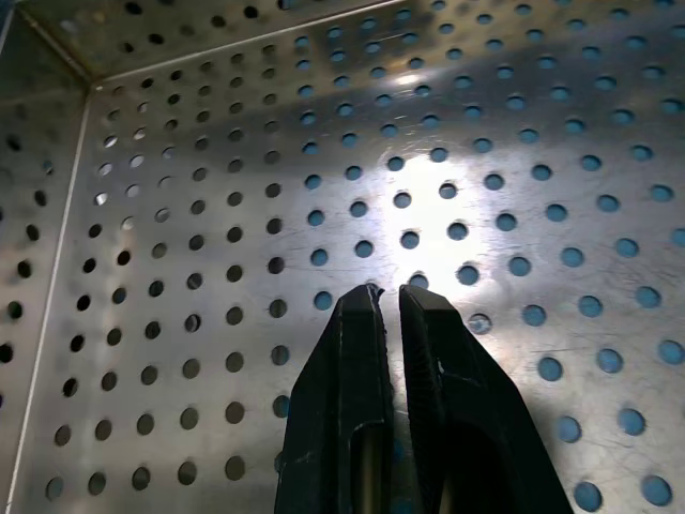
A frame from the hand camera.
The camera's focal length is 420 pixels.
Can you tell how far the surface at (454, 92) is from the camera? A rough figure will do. 16 cm.
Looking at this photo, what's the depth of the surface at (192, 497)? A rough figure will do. 12 cm.
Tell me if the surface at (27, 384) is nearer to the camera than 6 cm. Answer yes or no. No.
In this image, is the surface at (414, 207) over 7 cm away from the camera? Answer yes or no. Yes.
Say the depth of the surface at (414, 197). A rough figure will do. 14 cm.
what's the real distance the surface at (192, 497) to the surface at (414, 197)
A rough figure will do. 11 cm.
